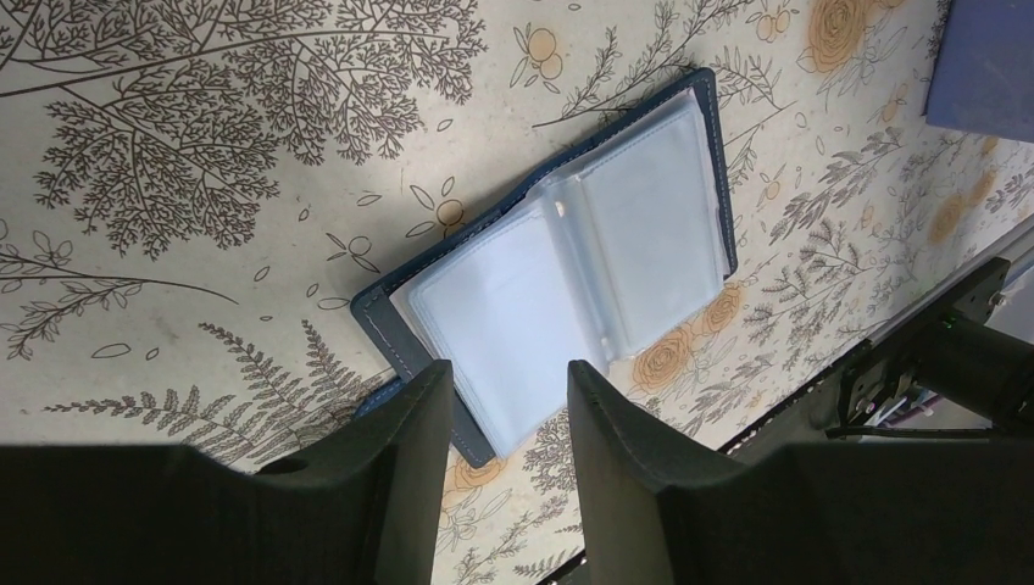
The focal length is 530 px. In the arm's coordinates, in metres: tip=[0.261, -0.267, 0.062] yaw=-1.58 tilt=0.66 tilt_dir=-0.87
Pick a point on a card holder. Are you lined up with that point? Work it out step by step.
Card holder: pixel (583, 194)
Spot straight below the gripper: (462, 315)
Offset right in the picture: about 0.050 m
Offset up in the picture: about 0.033 m
Picture right, in the arm's axes = (cos(yaw), sin(yaw)) = (cos(-1.58), sin(-1.58)) = (-0.009, -1.000)
Picture up, in the arm's axes = (-sin(yaw), cos(yaw)) = (1.000, -0.009)
Move = offset right * picture right + offset up * picture up = 0.050 * (-0.009, -1.000) + 0.033 * (1.000, -0.009) = (0.033, -0.050) m
Goal = tip + move = (0.261, -0.267) + (0.033, -0.050) = (0.294, -0.317) m
Distance to move = sqrt(0.033^2 + (-0.050)^2) = 0.060 m
Lined up (within 0.02 m)? 0.060 >= 0.02, so no
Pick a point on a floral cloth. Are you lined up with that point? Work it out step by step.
Floral cloth: pixel (256, 143)
Spot straight below the gripper: (462, 315)
Offset right in the picture: about -0.051 m
Offset up in the picture: about 0.058 m
Picture right, in the arm's axes = (cos(yaw), sin(yaw)) = (cos(-1.58), sin(-1.58)) = (-0.009, -1.000)
Picture up, in the arm's axes = (-sin(yaw), cos(yaw)) = (1.000, -0.009)
Move = offset right * picture right + offset up * picture up = -0.051 * (-0.009, -1.000) + 0.058 * (1.000, -0.009) = (0.058, 0.050) m
Goal = tip + move = (0.261, -0.267) + (0.058, 0.050) = (0.319, -0.217) m
Distance to move = sqrt(0.058^2 + 0.050^2) = 0.077 m
Lined up (within 0.02 m)? 0.077 >= 0.02, so no
